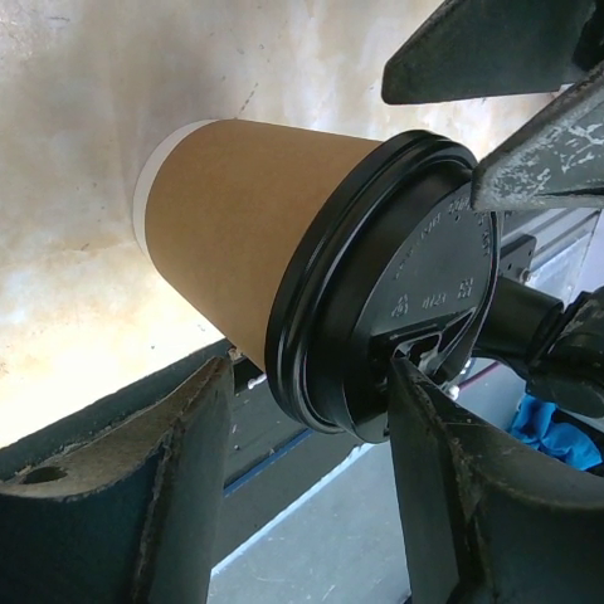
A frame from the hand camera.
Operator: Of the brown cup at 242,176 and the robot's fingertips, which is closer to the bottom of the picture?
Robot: the robot's fingertips
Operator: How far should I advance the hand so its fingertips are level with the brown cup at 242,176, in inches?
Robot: 1.6
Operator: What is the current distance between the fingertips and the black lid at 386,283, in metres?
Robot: 0.039
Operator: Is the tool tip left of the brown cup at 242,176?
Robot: no
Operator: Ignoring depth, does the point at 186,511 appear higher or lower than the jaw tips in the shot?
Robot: lower
